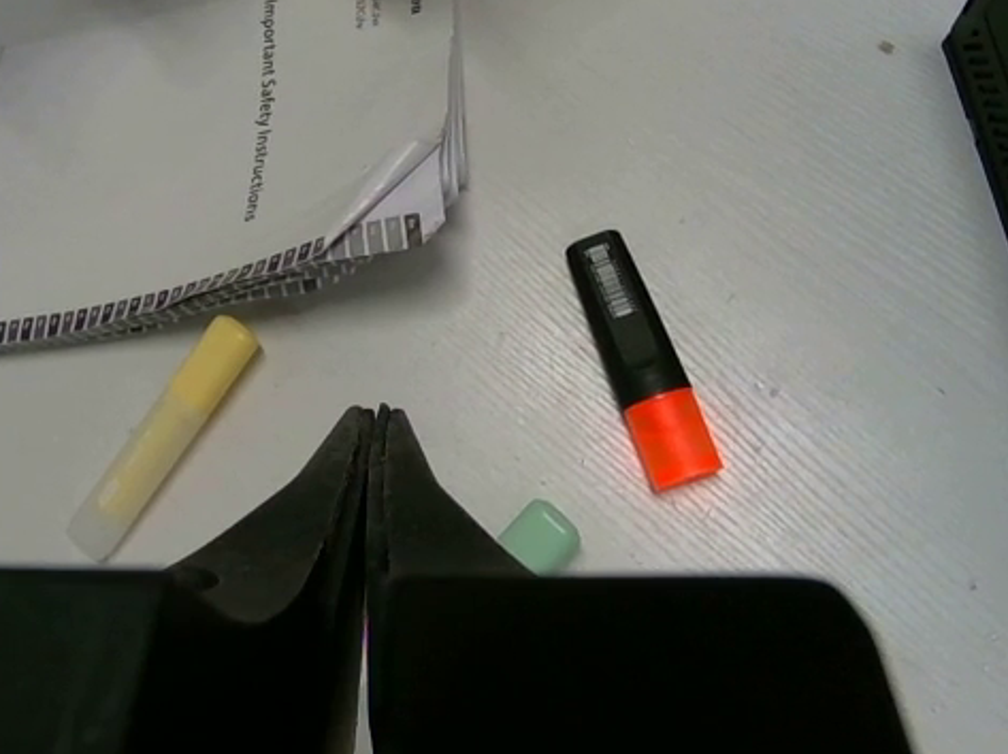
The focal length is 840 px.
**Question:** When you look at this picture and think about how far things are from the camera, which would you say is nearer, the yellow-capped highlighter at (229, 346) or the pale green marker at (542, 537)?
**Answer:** It's the pale green marker.

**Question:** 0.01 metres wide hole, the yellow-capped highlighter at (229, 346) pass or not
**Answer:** no

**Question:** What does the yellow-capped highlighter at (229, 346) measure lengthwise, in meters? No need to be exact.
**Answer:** It's about 0.12 metres long.

